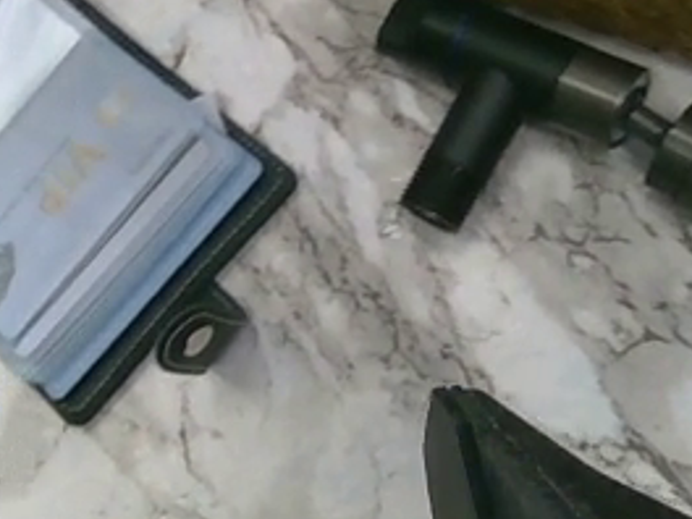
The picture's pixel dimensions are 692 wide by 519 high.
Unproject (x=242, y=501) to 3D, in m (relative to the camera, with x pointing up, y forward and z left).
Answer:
(-0.071, 0.297, 0.030)

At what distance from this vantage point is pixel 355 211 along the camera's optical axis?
31.2 cm

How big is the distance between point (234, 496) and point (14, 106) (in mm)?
143

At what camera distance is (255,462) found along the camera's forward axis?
0.981 feet

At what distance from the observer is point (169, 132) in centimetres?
31.0

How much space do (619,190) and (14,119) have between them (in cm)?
18.8

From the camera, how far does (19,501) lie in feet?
1.013

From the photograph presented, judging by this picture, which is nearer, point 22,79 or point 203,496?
point 203,496

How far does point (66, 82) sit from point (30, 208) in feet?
0.140

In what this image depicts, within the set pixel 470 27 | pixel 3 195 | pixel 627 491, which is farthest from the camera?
pixel 3 195

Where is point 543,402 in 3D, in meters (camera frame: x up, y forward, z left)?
(-0.040, 0.289, -0.054)

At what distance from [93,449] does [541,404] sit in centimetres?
13.4

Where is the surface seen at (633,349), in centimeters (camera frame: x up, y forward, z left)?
(-2.5, 28.8, -7.8)

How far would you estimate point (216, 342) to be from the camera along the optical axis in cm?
30.0

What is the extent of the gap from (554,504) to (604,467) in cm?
18.9

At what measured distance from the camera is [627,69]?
278mm

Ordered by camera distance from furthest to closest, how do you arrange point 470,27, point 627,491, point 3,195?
point 3,195 > point 470,27 > point 627,491

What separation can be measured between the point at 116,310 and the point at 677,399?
0.160 meters

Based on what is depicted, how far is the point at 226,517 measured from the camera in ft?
0.973

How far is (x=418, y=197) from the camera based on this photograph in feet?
0.948

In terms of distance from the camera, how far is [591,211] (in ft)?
0.983

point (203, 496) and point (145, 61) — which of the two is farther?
point (145, 61)

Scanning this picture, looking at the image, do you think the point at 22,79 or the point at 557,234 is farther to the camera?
the point at 22,79
